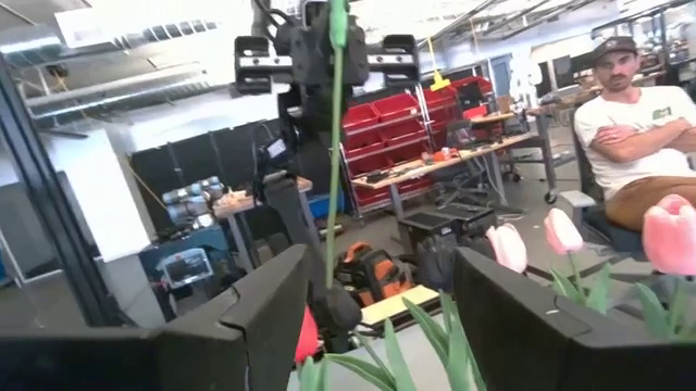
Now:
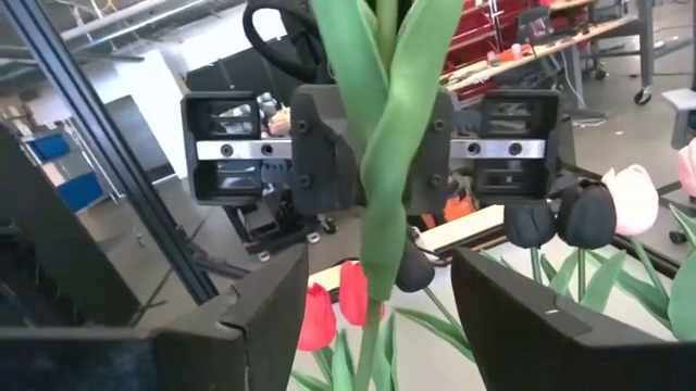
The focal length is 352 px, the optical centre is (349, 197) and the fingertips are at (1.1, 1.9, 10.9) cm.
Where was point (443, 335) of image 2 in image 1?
[370, 376]
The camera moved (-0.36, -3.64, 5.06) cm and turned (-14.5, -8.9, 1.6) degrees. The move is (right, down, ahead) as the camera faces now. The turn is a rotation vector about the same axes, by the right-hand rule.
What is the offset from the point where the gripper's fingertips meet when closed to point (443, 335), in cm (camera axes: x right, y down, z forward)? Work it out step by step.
Match in image 1: (370, 376)
Lens distortion: small
Corrected for the turn = (370, 376) rotated by (14.5, 8.9, -1.6) degrees = (425, 276)
Shift in y = 276 - 335 = -59 px
Pixels from centre = 276 - 197 = 79 px
Depth = (focal length · move down - pixels from centre · move ahead) / shift = (352 · (-3.64) - 79 · 5.06) / (-59) = (-1281.28 - 399.74) / (-59) = -1681.02 / (-59) = 28.5 cm
Right of the camera = (x - centre x) · depth / focal length = (443 - 349) · 28.5 / 352 = 7.6 cm
Down from the camera = (y - centre y) · depth / focal length = (335 - 197) · 28.5 / 352 = 11.2 cm
Offset = (right, down, depth) - fingertips = (7.6, 11.2, 28.5) - (1.1, 1.9, 10.9) = (6.5, 9.3, 17.6) cm
Is that point where the fingertips would close? no
